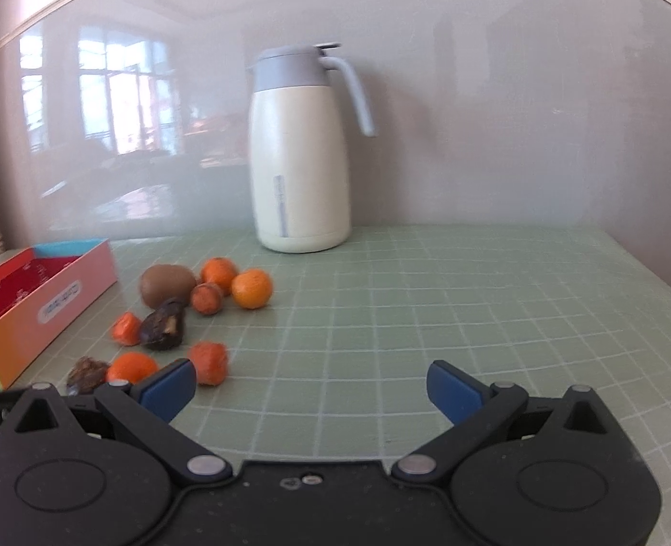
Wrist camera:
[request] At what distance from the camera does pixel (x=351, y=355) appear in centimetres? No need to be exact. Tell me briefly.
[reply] Seen from the camera, pixel (x=351, y=355) lies at a depth of 27 centimetres.
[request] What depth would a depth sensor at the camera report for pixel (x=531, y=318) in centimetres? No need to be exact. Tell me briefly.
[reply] The depth of pixel (x=531, y=318) is 30 centimetres.
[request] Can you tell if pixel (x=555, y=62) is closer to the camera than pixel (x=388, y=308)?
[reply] no
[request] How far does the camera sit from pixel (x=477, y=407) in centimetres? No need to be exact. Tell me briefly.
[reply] In camera coordinates, pixel (x=477, y=407) has a depth of 9 centimetres.
